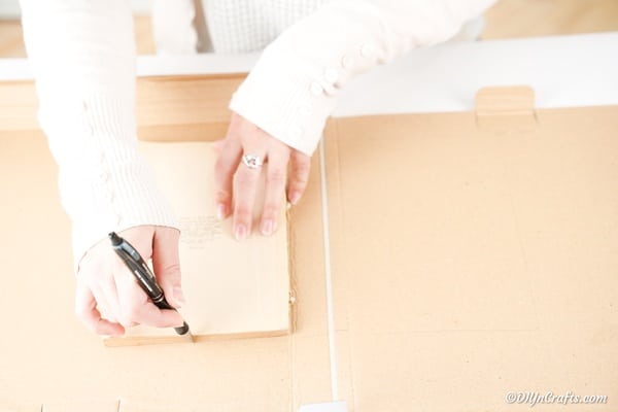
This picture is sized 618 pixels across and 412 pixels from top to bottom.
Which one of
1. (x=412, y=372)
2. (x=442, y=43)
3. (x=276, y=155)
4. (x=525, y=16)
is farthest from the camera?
(x=525, y=16)

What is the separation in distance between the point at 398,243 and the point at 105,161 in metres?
0.31

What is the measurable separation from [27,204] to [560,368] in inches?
23.4

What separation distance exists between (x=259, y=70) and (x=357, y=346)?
33 cm

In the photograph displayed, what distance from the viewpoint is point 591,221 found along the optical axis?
607mm

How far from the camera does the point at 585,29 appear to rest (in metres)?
1.46

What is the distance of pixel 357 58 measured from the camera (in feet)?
2.12

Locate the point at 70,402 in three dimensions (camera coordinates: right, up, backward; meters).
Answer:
(-0.22, -0.18, -0.52)

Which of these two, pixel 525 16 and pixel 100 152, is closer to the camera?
pixel 100 152

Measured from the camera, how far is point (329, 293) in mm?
573

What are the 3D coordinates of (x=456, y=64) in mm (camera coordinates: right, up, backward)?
(197, 189, -734)

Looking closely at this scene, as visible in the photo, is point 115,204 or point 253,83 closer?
point 115,204

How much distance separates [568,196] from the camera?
63 centimetres

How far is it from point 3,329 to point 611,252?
64cm

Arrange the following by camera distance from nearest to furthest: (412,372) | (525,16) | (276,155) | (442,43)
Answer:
(412,372) < (276,155) < (442,43) < (525,16)

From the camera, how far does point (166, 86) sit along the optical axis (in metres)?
0.71

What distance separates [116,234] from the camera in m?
0.48

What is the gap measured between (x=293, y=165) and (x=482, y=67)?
29cm

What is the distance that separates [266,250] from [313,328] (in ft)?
0.31

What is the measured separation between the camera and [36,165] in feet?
2.17

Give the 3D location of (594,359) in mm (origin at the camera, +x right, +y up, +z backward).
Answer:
(274, -148, -528)

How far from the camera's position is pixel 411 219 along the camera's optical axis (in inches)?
24.1

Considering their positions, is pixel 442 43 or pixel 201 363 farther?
pixel 442 43
